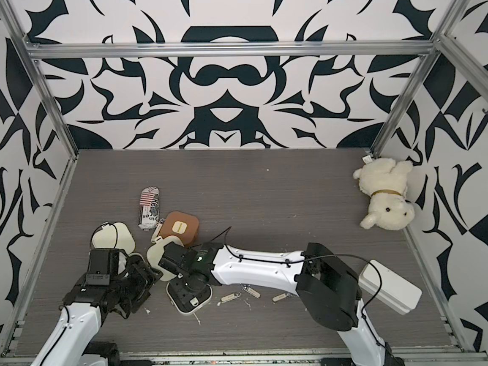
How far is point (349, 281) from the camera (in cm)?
54.2
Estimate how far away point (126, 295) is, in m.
0.73
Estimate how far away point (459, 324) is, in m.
0.88
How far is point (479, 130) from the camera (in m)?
0.80
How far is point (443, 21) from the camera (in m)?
0.89
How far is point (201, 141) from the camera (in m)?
1.25
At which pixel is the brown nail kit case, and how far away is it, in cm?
(185, 225), 99.8 cm
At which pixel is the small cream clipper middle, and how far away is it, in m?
(251, 291), 0.880 m
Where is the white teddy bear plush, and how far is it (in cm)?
(384, 181), 103.0 cm
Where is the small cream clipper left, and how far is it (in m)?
(227, 298), 0.877 m
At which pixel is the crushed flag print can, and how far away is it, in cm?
(149, 208), 101.7 cm
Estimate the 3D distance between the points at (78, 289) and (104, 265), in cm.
6.9
